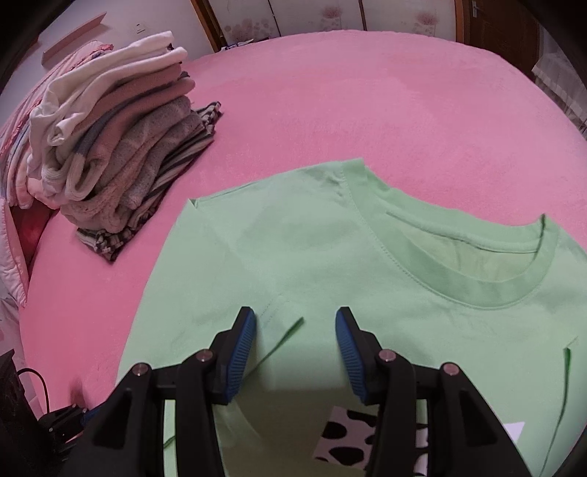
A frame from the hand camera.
Depth of the spot at pixel (258, 206) from the viewer? (in inches) Answer in a sentence.
=> That's 6.7 inches.
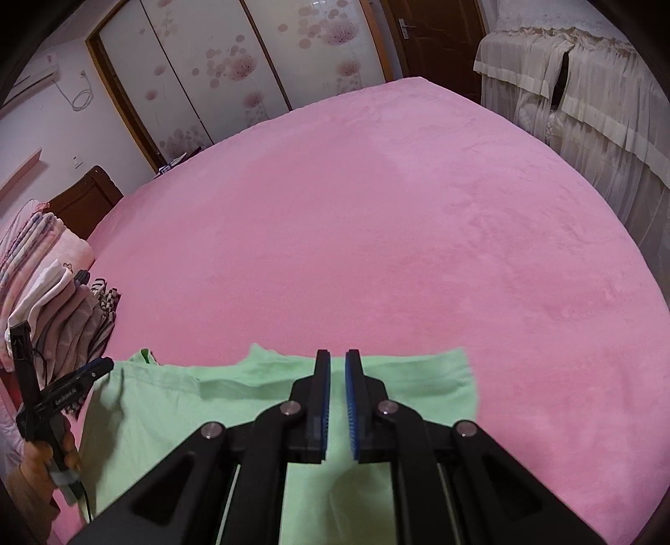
Depth of the spot at pixel (199, 350) from the viewer? (in inches) Answer in a sentence.
=> That's 9.2 inches.
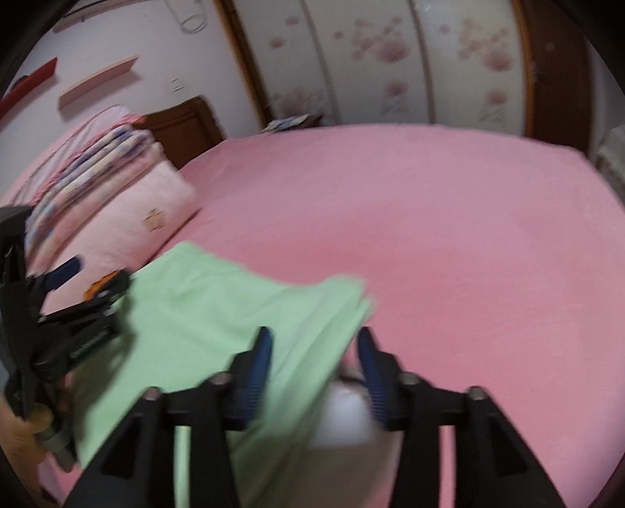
Depth of the spot at pixel (413, 130) from the viewer? (in inches) Answer in a sentence.
=> That's 30.7 inches.
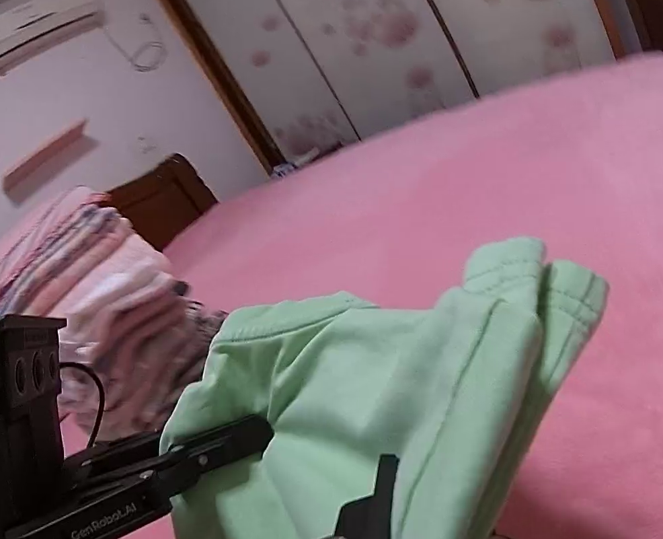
Depth of the spot at pixel (658, 109) from the viewer? (in inches) Answer in a sentence.
=> That's 18.6 inches.
